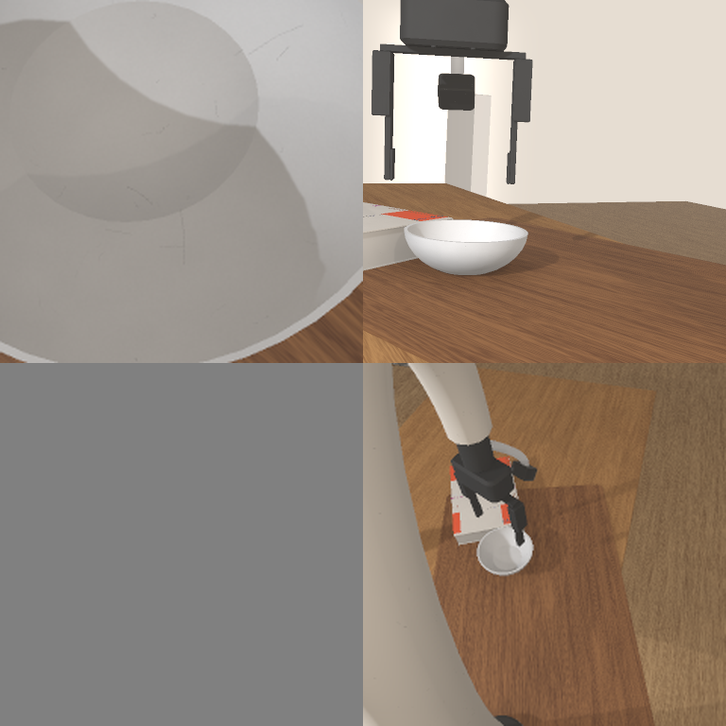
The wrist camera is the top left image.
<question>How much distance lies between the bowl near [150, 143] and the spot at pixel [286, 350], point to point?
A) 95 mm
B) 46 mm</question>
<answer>A) 95 mm</answer>
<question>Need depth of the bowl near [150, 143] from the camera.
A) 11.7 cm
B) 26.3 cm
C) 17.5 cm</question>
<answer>C) 17.5 cm</answer>
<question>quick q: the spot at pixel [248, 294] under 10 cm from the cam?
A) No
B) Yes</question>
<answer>A) No</answer>
